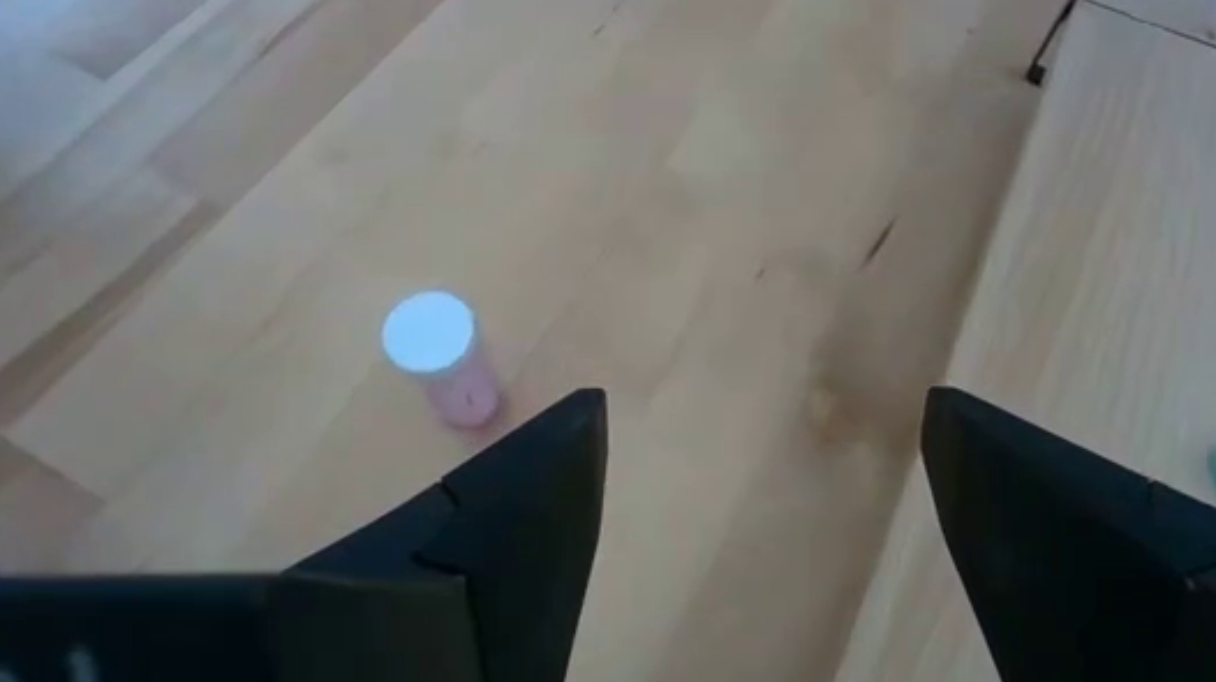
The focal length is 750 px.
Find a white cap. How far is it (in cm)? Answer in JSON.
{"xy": [433, 322], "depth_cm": 22.3}
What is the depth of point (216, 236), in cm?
30.0
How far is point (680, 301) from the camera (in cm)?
30.0
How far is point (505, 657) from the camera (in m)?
0.069
